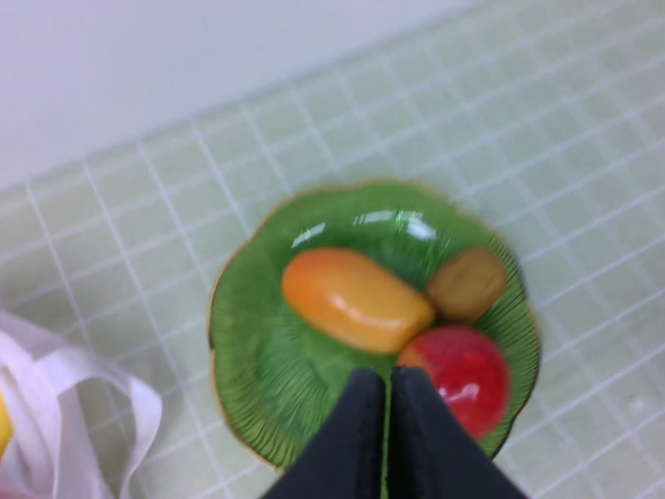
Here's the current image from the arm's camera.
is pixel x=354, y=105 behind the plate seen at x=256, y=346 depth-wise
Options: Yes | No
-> Yes
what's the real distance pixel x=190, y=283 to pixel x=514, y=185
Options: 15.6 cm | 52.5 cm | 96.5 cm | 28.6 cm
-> 28.6 cm
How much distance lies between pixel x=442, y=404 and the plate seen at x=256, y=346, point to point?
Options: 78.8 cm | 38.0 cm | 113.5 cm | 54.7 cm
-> 38.0 cm
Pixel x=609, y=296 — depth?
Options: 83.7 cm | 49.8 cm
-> 49.8 cm
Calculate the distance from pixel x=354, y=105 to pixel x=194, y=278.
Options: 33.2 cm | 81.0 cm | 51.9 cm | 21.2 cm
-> 21.2 cm
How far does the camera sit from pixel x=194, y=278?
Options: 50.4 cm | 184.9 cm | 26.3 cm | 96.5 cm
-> 50.4 cm
